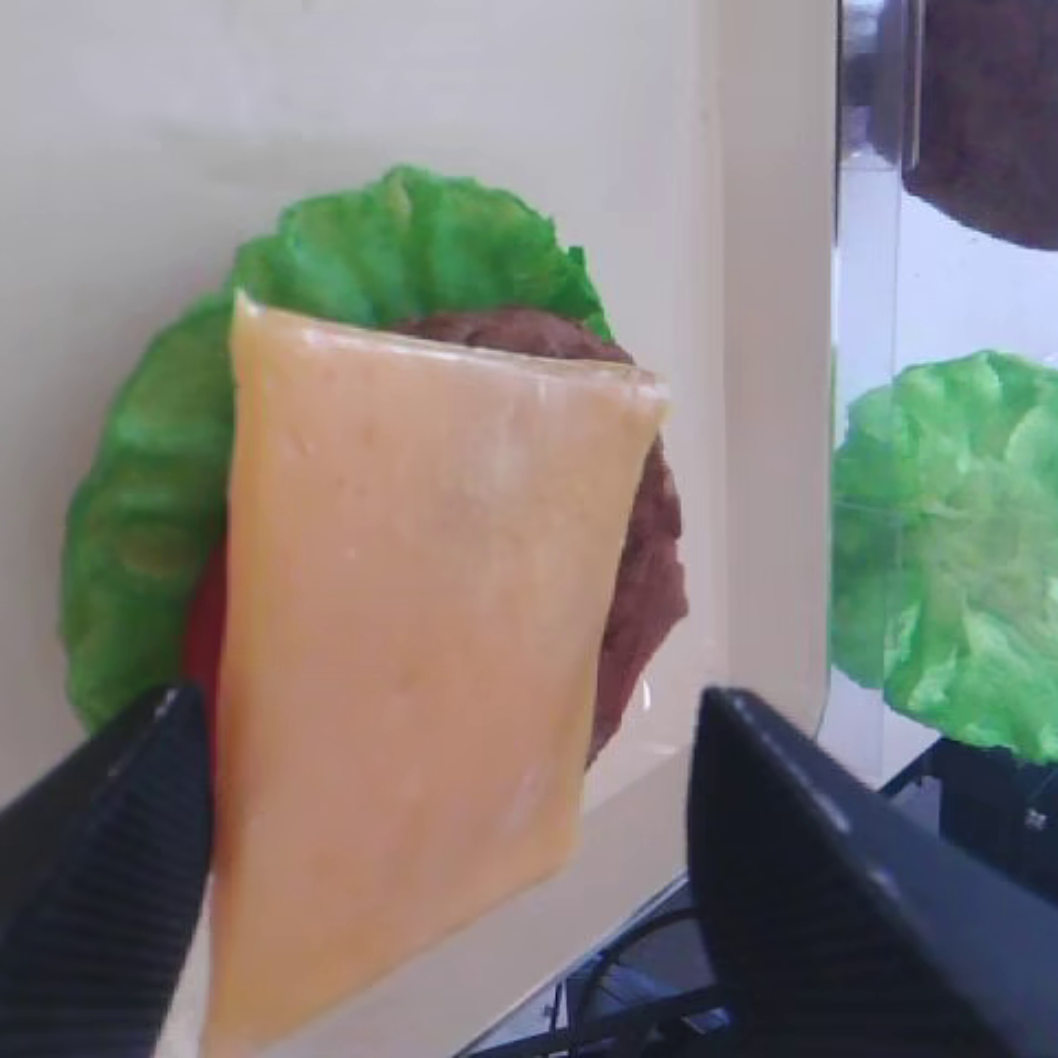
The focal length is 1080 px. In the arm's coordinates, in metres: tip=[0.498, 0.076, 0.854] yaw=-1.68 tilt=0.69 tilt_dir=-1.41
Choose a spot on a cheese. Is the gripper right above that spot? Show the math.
Cheese: pixel (411, 664)
Going straight down, the gripper lands at: (392, 699)
Gap right in the picture ≈ 0.004 m
Gap up in the picture ≈ 0.004 m
Picture right, in the arm's axes = (cos(yaw), sin(yaw)) = (cos(-1.68), sin(-1.68)) = (-0.109, -0.994)
Picture up, in the arm's axes = (-sin(yaw), cos(yaw)) = (0.994, -0.109)
Move = gap right × picture right + gap up × picture up = 0.004 × (-0.109, -0.994) + 0.004 × (0.994, -0.109) = (0.004, -0.004) m
New position = tip + move = (0.498, 0.076) + (0.004, -0.004) = (0.502, 0.072) m
Distance to move = √(0.004² + (-0.004)²) = 0.006 m
Lined up (within 0.02 m)? 0.006 < 0.02, so yes
